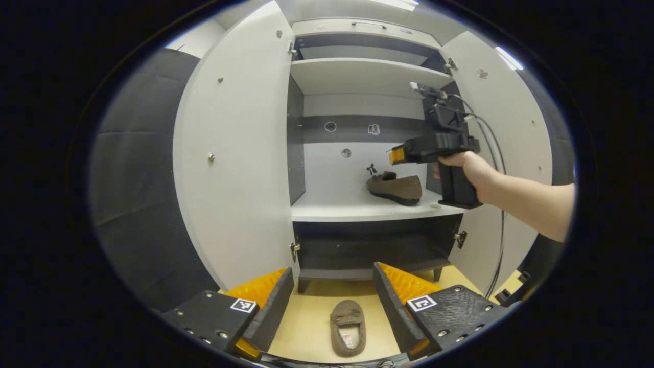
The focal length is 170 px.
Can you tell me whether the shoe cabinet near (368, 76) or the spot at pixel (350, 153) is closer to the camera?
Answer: The shoe cabinet near (368, 76).
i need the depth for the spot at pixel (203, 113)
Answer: 10.1 cm.
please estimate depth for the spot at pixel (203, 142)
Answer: 11.0 cm.
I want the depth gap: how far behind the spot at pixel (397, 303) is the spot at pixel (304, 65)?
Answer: 24.6 cm.
